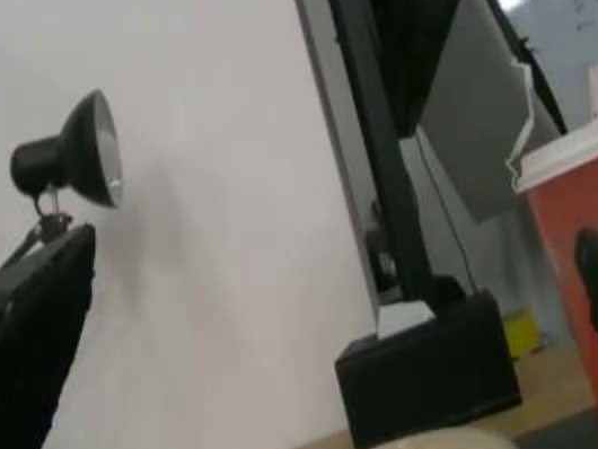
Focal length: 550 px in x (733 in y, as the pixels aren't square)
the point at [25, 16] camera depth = 36.8 inches
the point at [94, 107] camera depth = 30.4 inches
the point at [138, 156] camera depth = 35.5 inches
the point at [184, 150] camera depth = 35.0 inches
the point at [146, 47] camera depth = 35.3 inches
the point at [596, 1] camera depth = 105.0 inches
